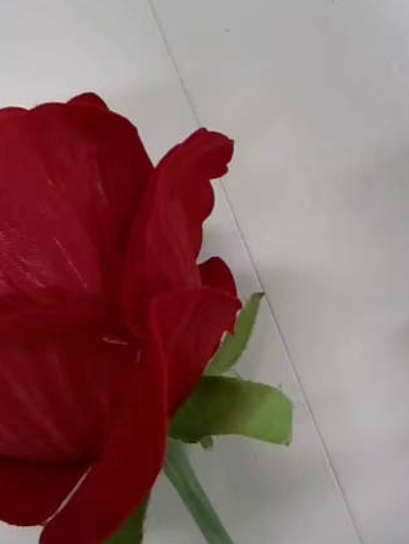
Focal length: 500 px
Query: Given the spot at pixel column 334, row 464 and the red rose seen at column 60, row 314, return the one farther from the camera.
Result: spot at pixel column 334, row 464
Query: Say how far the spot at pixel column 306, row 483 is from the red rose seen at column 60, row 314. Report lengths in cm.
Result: 9.3
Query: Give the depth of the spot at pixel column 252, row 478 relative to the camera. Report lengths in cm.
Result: 14.0
